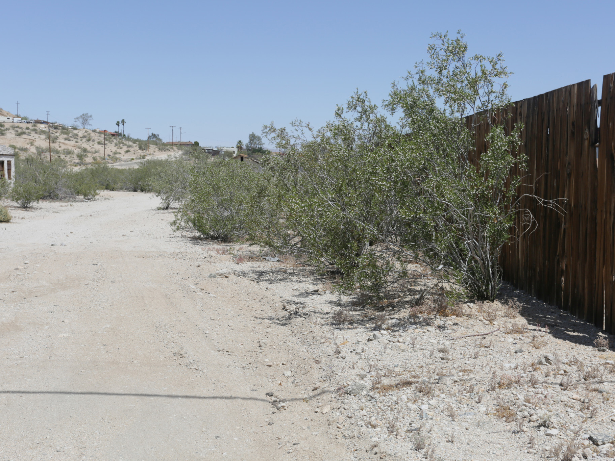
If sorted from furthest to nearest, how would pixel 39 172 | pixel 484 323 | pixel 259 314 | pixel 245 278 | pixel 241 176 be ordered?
pixel 39 172, pixel 241 176, pixel 245 278, pixel 259 314, pixel 484 323

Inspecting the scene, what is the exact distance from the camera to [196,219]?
48.6ft

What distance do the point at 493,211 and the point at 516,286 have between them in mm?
1498

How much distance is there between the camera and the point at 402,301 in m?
6.90

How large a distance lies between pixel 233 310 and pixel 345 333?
194cm

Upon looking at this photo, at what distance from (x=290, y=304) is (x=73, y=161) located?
63.7 metres

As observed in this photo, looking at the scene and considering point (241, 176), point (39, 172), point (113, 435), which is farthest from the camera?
point (39, 172)

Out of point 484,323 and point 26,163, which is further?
point 26,163

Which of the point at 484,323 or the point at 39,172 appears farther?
the point at 39,172

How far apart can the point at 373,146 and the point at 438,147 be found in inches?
81.3

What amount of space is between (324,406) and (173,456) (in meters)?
1.26

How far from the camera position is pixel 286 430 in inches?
153

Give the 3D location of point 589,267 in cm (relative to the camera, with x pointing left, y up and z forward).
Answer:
(-273, -36, 535)

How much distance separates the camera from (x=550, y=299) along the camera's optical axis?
6.17 m

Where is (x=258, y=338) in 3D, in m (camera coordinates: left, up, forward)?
(0.54, -1.20, 6.14)

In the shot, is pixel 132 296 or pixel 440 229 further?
pixel 132 296

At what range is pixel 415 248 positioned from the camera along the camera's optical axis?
257 inches

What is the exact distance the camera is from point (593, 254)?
5.29 meters

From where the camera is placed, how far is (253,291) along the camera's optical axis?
839 cm

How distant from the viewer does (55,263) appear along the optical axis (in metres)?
10.0

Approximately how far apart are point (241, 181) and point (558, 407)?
1154 cm

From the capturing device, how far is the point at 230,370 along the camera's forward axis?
507cm

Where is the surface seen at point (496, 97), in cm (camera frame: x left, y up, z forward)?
(-233, 165, 680)
